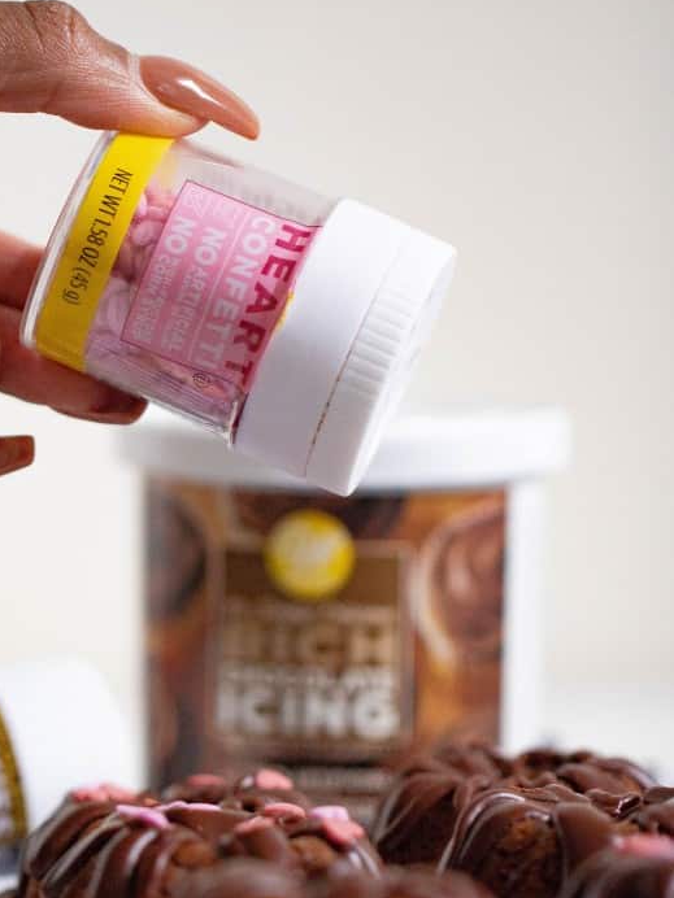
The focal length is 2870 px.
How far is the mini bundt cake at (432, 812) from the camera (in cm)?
49.3
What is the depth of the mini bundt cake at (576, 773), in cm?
50.4
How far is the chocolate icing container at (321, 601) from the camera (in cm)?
62.9
